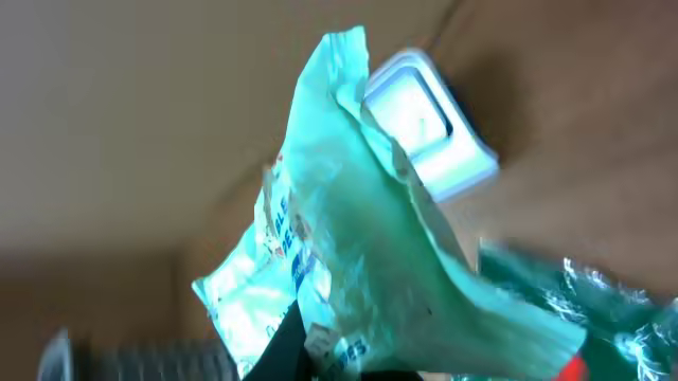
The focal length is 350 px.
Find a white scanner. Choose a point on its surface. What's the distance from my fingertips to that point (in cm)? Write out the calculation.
Where the fingertips would meet: pixel (335, 315), depth: about 9.5 cm
White scanner: pixel (430, 121), depth: about 30.9 cm
Ahead = object depth - fingertip depth = 30.9 - 9.5 = 21.4 cm
Right of the fingertips: about 8.5 cm
Down from the fingertips: about -9.6 cm
Total distance = sqrt(ahead^2 + right^2 + down^2) = sqrt(21.4^2 + 8.5^2 + (-9.6)^2) = 24.9 cm
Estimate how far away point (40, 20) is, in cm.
28.6
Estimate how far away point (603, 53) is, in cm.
28.1
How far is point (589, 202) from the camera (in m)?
0.28
